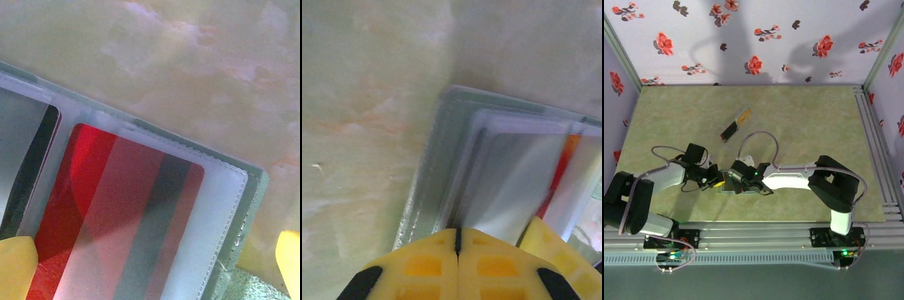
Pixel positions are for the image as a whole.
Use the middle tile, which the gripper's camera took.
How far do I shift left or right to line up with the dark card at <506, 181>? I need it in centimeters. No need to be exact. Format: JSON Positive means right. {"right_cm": 2}
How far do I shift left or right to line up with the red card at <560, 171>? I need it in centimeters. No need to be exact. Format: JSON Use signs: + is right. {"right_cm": 6}
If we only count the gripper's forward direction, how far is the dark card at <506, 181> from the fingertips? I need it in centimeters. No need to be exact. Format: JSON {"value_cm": 2}
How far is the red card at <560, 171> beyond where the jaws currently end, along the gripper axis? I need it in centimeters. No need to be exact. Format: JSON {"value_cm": 5}
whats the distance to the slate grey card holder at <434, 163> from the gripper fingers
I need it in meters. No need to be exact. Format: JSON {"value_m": 0.03}
